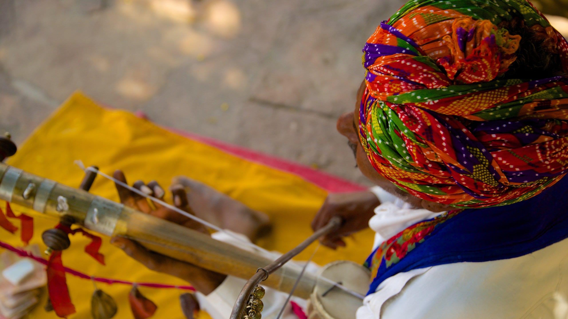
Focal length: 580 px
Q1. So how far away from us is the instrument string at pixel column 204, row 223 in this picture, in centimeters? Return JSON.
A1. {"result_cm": 80.6}

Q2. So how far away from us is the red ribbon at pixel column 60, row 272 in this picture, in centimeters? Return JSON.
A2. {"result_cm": 73.3}

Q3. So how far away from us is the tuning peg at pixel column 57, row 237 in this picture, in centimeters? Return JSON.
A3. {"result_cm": 70.5}

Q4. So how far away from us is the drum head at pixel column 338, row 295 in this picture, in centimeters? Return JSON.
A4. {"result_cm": 78.6}

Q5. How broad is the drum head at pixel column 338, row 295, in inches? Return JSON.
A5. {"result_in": 3.5}

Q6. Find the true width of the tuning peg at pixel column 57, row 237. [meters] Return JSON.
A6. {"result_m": 0.033}

